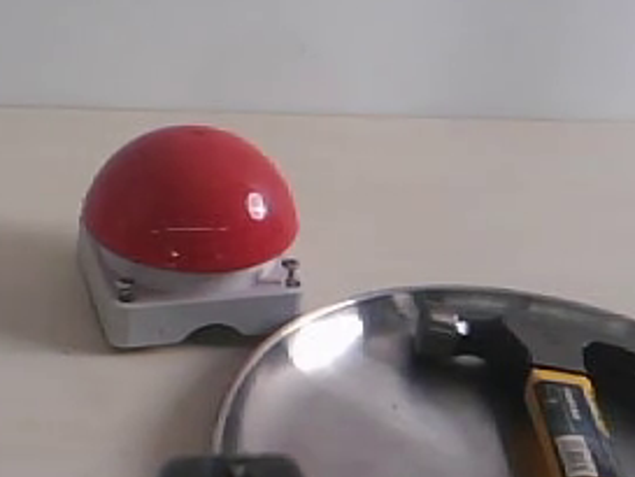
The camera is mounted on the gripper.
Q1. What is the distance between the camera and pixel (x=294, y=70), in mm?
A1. Roughly 675mm.

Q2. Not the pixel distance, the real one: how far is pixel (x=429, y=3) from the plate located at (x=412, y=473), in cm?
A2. Straight line: 33.3cm.

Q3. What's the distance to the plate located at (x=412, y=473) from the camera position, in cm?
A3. The depth is 42.4cm.

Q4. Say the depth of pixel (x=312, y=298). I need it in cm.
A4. Estimated at 51.9cm.

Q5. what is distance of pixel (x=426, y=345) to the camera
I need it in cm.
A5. The camera is 48.4cm from pixel (x=426, y=345).

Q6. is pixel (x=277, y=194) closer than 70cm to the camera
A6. yes

